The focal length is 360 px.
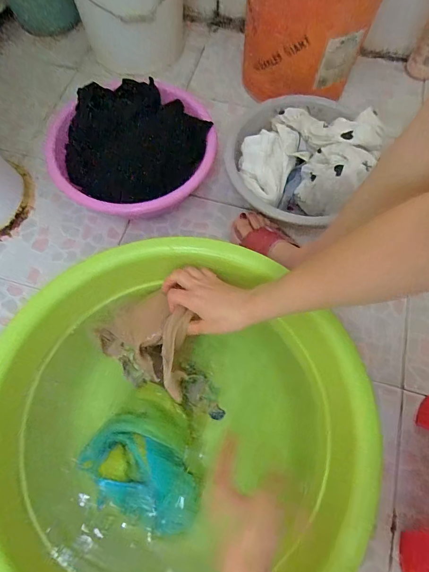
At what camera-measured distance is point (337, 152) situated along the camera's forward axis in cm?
62.9

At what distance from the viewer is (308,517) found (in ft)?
1.501

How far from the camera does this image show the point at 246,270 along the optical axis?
0.516 metres

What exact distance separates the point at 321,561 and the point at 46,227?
723 mm

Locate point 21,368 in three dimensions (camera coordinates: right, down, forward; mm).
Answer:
(-265, 114, 491)

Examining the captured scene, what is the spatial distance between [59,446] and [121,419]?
0.102 m

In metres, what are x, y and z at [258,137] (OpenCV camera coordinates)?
(0.087, -0.295, 0.709)

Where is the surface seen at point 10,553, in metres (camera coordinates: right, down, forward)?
(-0.226, 0.296, 0.395)

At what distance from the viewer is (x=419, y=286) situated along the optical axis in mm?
332

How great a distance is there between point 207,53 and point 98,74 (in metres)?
0.282

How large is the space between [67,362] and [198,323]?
220mm

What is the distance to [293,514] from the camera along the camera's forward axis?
464 millimetres

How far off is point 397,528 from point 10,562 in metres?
0.534

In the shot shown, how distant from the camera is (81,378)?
1.801ft

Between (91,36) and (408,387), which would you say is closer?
(408,387)

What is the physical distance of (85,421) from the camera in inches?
21.50

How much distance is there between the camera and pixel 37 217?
74.2 cm

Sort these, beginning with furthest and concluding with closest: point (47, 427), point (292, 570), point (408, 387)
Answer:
point (408, 387)
point (47, 427)
point (292, 570)

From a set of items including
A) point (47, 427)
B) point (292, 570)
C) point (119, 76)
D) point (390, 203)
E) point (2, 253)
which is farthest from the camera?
point (119, 76)

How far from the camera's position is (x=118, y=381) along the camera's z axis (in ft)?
1.922

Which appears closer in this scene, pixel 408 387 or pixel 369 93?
pixel 408 387

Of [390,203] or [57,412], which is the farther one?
[57,412]

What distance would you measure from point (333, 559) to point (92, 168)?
29.40 inches
